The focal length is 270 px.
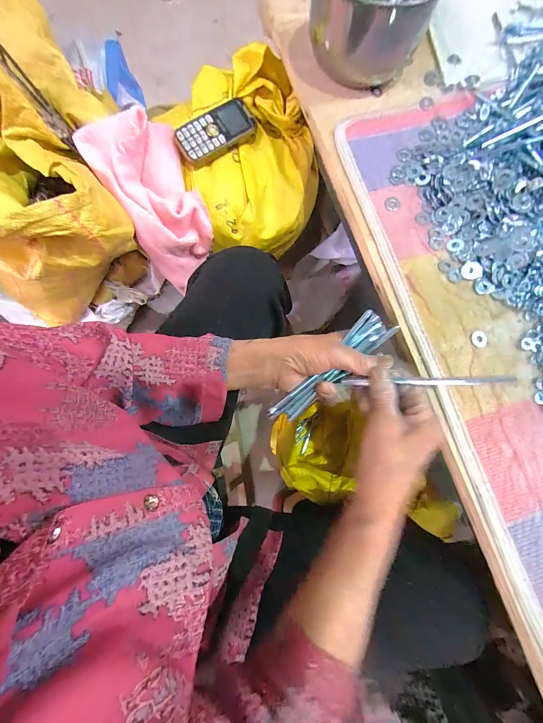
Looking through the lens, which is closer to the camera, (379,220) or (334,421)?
(379,220)

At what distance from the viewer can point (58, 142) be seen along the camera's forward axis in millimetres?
375

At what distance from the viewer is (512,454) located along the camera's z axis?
29.0 centimetres

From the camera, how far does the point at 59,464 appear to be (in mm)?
190

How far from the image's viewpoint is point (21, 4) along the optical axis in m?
0.378

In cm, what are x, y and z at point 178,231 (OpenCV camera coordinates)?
(-14.8, -20.6, 42.7)

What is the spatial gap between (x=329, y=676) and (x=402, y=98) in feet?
2.154

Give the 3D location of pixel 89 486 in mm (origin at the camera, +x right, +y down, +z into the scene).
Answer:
(-141, 97, 209)

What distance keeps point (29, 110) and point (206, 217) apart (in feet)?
0.765

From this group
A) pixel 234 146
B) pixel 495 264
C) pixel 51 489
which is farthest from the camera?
pixel 234 146

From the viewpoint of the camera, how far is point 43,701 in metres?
0.117

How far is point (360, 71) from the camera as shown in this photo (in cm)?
38.7

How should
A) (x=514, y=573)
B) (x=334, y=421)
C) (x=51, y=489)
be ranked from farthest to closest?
1. (x=334, y=421)
2. (x=514, y=573)
3. (x=51, y=489)

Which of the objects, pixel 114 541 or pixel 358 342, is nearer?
pixel 114 541

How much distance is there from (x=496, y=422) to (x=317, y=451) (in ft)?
1.640

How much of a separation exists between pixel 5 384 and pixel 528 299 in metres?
0.525

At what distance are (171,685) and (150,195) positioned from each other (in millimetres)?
514

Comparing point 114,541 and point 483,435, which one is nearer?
point 114,541

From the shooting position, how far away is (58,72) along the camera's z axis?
0.407 meters

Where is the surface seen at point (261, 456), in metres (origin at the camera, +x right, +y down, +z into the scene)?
(-0.030, 0.271, 0.763)

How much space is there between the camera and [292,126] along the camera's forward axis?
1.496 feet

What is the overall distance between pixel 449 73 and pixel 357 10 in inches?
6.91

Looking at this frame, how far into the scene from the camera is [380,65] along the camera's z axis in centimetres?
37.6
